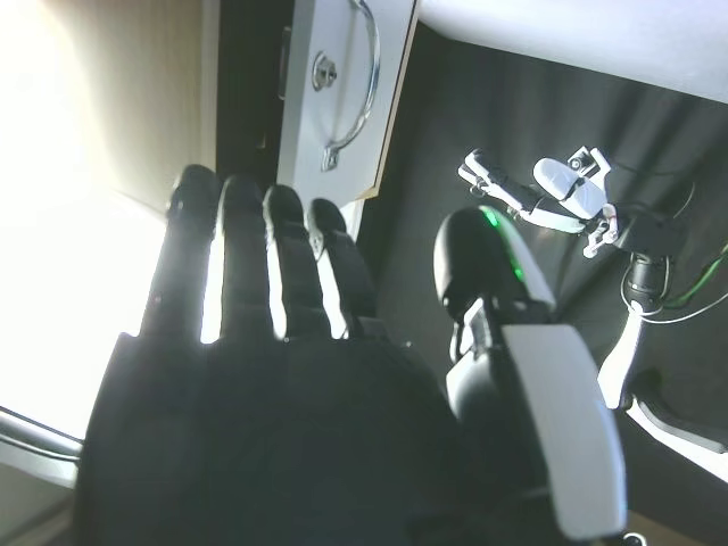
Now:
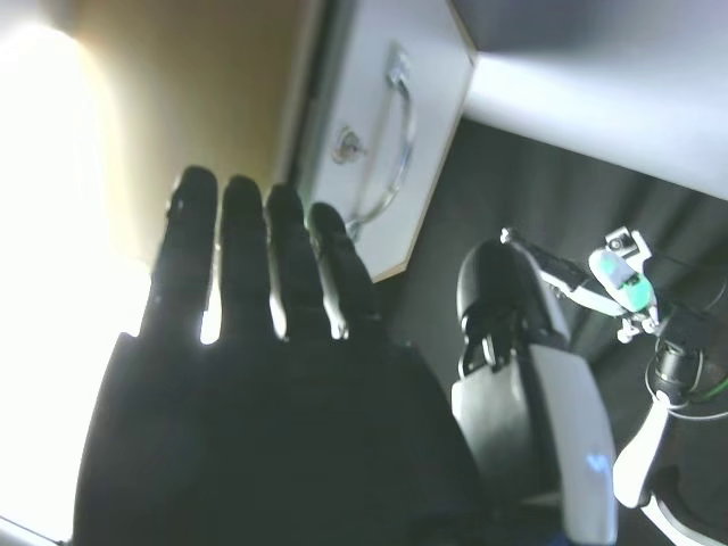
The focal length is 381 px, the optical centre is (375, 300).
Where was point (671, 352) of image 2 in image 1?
[639, 261]
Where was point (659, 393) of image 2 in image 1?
[633, 302]
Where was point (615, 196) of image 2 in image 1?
[604, 107]
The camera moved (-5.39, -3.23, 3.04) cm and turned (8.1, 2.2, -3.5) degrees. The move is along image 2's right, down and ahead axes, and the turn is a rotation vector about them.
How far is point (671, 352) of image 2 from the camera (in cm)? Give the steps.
In image 1: (639, 261)
Lens distortion: small
With the camera's turn undone = (639, 261) rotated by (-8.1, -2.2, 3.5) degrees = (618, 331)
Disparity in x = 618 - 671 = -53 px
Pixels from centre = 618 - 375 = 243 px
Depth = (focal length * move right - pixels from centre * move ahead) / disparity = (381 * (-5.39) - 243 * 3.04) / (-53) = (-2053.59 - 738.72) / (-53) = -2792.31 / (-53) = 52.7 cm
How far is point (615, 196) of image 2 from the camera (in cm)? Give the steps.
In image 1: (604, 107)
Lens distortion: small
With the camera's turn undone = (604, 107) rotated by (-8.1, -2.2, 3.5) degrees = (582, 186)
Disparity in x = 582 - 615 = -33 px
Pixels from centre = 582 - 375 = 207 px
Depth = (focal length * move right - pixels from centre * move ahead) / disparity = (381 * (-5.39) - 207 * 3.04) / (-33) = (-2053.59 - 629.28) / (-33) = -2682.87 / (-33) = 81.3 cm
